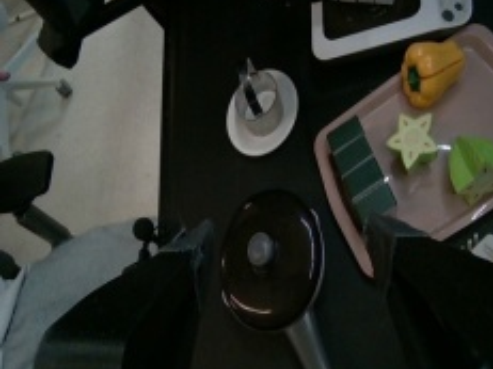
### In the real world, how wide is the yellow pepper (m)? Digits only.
0.060

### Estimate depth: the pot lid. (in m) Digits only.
0.327

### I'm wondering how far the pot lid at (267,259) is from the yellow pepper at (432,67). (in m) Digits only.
0.234

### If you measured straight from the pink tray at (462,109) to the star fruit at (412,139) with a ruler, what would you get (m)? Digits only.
0.072

